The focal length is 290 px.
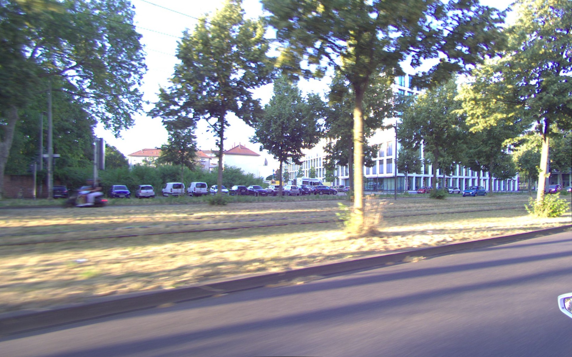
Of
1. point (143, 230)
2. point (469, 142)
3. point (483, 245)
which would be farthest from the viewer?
point (469, 142)

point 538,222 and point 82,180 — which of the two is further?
point 82,180

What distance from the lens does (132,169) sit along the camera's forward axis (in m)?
41.1

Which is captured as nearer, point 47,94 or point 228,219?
point 228,219

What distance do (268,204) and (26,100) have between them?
12.8m

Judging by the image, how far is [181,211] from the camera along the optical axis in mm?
12943

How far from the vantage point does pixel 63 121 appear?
165ft

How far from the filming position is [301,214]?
38.2ft

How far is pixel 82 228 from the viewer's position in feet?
25.9

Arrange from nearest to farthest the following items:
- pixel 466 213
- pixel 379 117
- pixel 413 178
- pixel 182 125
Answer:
1. pixel 466 213
2. pixel 182 125
3. pixel 379 117
4. pixel 413 178

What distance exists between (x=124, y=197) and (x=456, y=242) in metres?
16.4

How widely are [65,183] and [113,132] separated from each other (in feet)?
33.5

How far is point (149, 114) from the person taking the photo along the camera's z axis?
564 inches

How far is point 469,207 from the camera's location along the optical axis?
16138 mm

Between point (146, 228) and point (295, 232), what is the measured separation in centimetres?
411

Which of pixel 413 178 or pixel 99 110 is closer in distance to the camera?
pixel 99 110

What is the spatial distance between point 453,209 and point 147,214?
47.5 ft

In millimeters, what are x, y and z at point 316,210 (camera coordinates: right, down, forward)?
(1313, 1323, 13670)

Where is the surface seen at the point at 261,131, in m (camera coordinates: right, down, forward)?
(-2.70, -4.67, 29.19)

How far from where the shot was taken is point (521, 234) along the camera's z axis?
27.6ft

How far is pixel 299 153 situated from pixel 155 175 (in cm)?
2312

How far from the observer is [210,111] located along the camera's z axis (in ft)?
56.6

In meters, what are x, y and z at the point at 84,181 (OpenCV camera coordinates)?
(-24.74, 0.05, 35.59)
